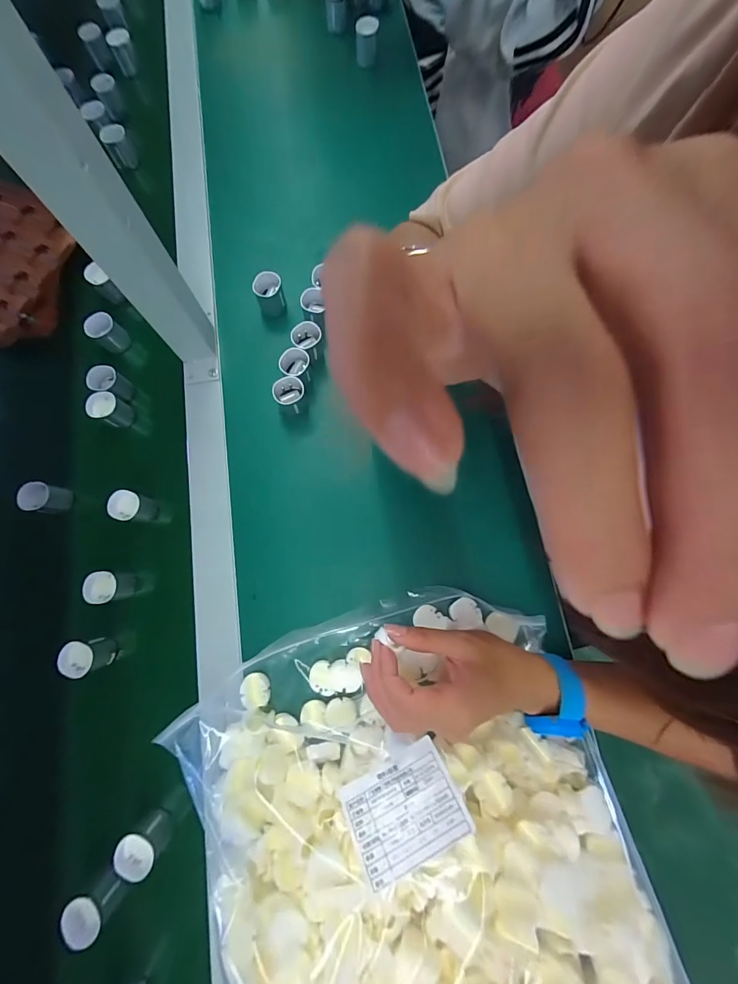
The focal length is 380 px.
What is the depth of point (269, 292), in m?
0.397
